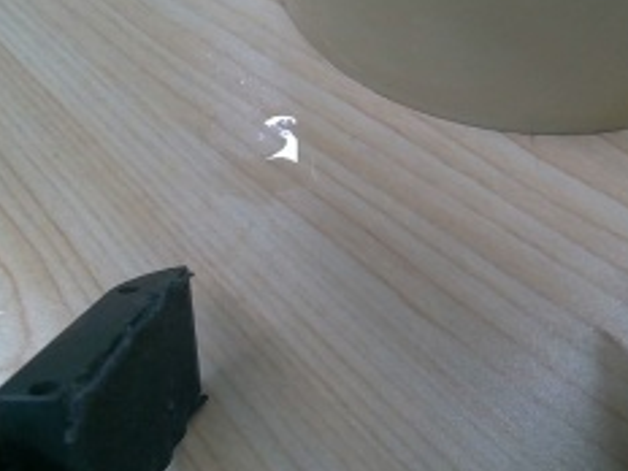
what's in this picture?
A light wood-grain surface with a small shiny wet-looking patch, part of a rounded beige-grey object at the top right, and a dark gripper finger at the bottom left.

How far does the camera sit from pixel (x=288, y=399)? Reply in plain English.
Close to 4.0 inches.

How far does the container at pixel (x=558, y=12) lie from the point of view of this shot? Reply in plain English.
The depth is 3.8 inches.

